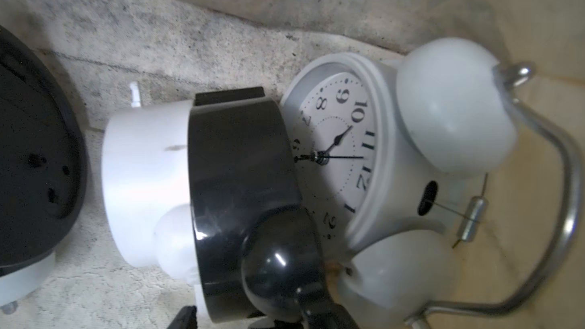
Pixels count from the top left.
Prompt: From the camera's view, compared with the black-rimmed alarm clock @ <234, 199>, is the white clock @ <367, 165> right or left?
Response: right

Prompt: For the gripper to reach the black-rimmed alarm clock @ <234, 199>, is the correct image-space direction down or up?
Response: up

